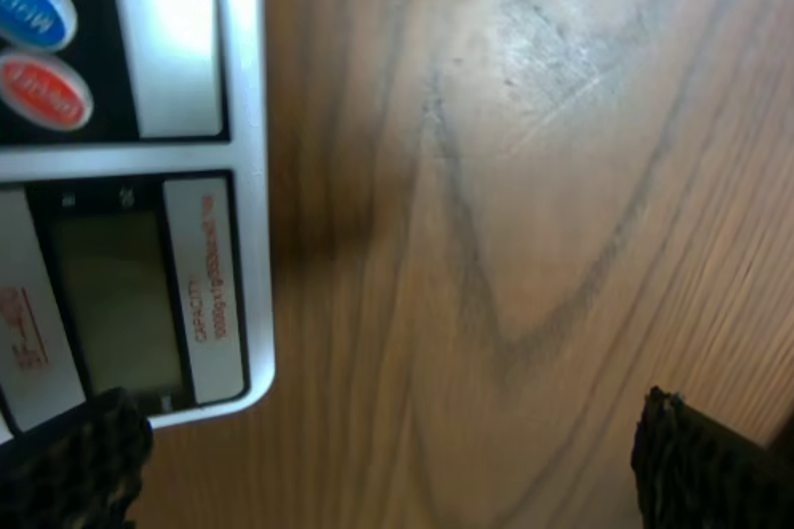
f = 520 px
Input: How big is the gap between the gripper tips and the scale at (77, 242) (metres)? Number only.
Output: 0.075
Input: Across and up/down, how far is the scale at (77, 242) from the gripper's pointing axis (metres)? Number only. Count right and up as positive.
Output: [-0.066, 0.025]
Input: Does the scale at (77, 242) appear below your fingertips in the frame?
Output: no
